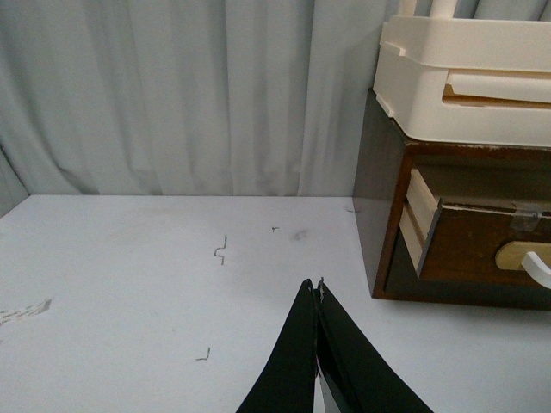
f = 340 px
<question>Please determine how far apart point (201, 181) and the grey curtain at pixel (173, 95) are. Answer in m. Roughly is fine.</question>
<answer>0.16 metres</answer>
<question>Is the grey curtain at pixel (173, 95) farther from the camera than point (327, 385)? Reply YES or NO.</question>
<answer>YES</answer>
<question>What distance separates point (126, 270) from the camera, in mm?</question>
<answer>498 millimetres</answer>
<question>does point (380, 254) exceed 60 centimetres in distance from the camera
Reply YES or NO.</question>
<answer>NO</answer>
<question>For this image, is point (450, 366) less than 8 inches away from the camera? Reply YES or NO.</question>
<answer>NO</answer>
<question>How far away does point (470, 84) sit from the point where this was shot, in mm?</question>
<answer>308 millimetres</answer>
